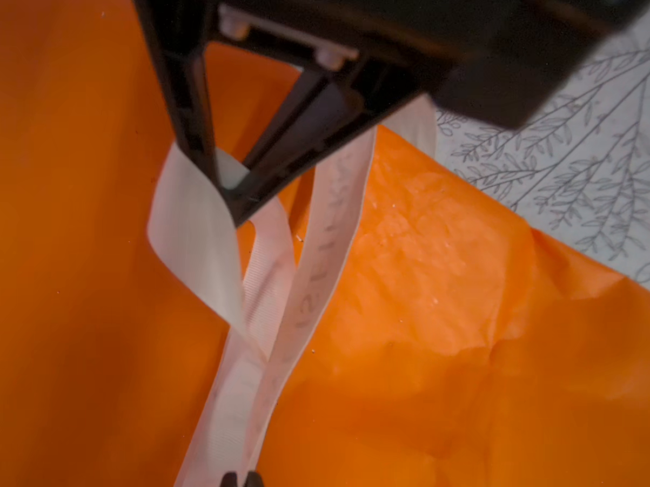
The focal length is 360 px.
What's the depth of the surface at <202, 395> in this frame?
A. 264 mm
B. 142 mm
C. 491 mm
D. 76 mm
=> B
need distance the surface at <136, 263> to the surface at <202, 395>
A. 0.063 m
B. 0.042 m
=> A
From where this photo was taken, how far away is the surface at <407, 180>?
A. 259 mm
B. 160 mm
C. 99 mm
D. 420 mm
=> B
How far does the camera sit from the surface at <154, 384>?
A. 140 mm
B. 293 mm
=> A
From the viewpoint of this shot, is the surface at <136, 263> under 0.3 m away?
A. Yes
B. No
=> A
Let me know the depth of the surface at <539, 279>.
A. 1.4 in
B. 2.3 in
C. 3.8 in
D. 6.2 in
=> D
